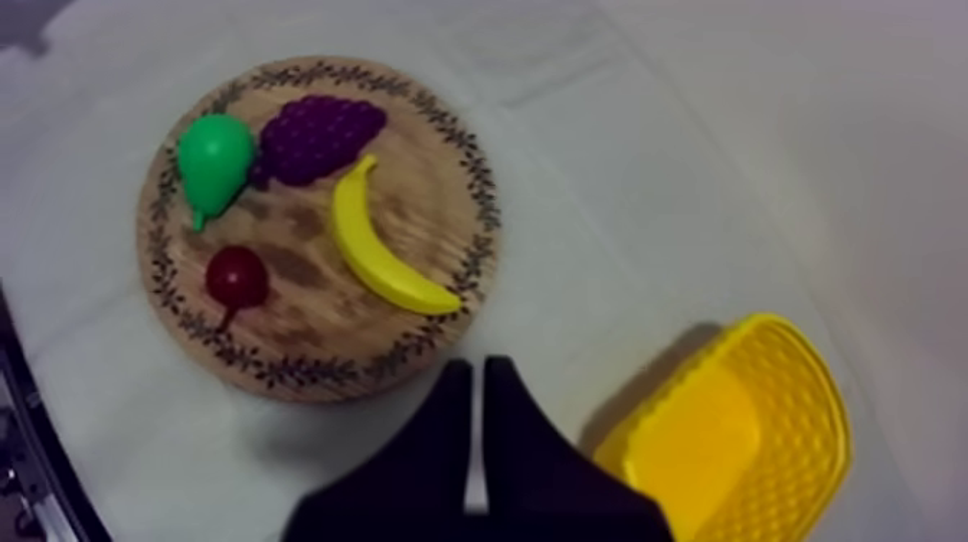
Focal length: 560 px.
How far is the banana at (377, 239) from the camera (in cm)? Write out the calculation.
Actual span ≈ 12.4 cm
Opposite edges: (341, 178), (423, 314)
Span in the image = √((423 - 341)² + (314 - 178)²) = 159 px
Depth = focal length · actual span / span in the image = 560 · 12.4 / 159 = 43.7 cm
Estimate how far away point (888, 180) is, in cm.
43.3
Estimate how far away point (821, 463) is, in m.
0.415
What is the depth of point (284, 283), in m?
0.412
